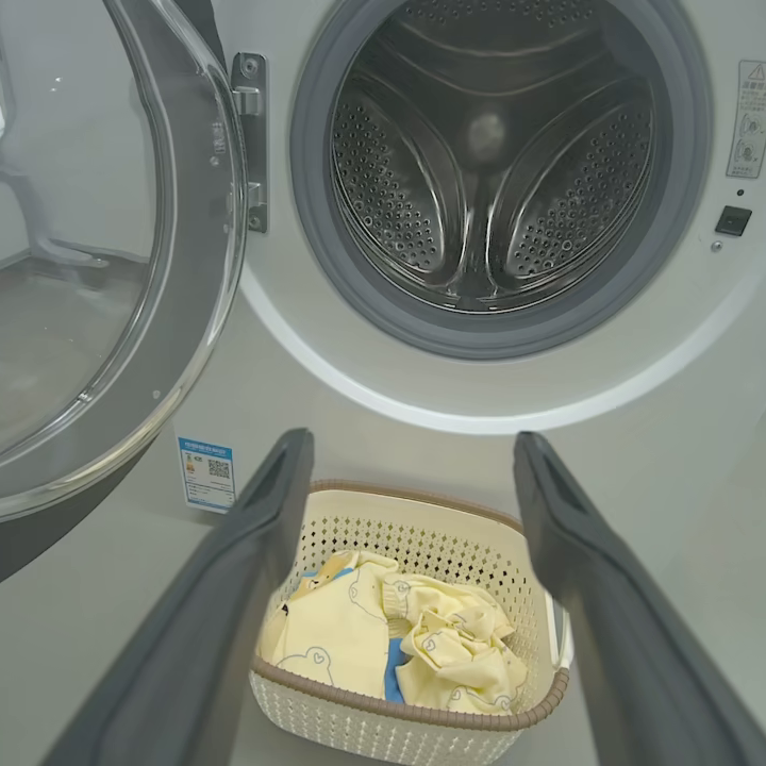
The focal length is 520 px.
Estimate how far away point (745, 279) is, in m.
0.432
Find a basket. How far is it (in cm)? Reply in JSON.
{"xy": [451, 540], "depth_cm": 58.9}
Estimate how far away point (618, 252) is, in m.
0.458
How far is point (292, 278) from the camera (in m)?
0.501
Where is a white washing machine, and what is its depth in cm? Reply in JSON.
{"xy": [551, 189], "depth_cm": 74.4}
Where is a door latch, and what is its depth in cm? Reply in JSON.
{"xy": [248, 62], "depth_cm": 40.6}
